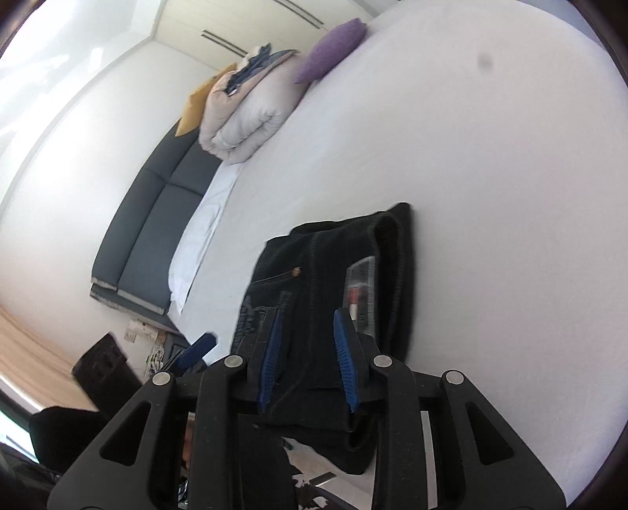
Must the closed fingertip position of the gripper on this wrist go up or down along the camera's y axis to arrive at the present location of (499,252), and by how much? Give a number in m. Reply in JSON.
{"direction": "up", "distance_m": 0.037}

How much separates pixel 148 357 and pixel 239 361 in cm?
196.6

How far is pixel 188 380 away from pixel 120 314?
191.0 cm

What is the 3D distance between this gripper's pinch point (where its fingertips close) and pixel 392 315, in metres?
0.07

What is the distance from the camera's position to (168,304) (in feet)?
4.71

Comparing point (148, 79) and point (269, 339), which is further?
point (148, 79)

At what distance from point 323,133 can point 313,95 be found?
488 mm

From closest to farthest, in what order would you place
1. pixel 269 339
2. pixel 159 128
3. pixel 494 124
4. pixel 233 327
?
pixel 269 339 < pixel 494 124 < pixel 233 327 < pixel 159 128

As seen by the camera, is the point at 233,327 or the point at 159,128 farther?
the point at 159,128

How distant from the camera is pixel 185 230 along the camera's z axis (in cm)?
148.0

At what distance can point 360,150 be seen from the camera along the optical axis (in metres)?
0.34

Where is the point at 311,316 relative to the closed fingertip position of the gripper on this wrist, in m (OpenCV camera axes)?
(0.003, 0.022, 0.093)

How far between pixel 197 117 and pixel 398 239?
1403 mm

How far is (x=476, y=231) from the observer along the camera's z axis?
0.477 ft

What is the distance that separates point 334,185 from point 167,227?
1.60 m

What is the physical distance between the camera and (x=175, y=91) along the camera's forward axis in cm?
186.4

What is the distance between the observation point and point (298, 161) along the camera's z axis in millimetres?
561

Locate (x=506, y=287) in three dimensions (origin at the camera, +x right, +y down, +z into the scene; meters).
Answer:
(0.125, 0.021, 0.112)

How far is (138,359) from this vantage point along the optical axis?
4.591ft

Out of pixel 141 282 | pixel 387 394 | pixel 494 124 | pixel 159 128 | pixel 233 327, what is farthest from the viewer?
pixel 159 128

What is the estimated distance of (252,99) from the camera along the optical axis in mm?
970

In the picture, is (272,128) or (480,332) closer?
(480,332)

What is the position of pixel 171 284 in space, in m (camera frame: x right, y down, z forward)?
(-0.831, 0.188, 1.315)

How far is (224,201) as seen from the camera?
1.34m

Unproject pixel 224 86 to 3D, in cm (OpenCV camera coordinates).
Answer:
(-40.3, -81.8, 93.3)

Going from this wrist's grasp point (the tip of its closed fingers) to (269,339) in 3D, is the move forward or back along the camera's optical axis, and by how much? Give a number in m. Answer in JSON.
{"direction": "back", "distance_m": 0.038}

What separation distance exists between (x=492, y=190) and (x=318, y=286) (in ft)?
0.58
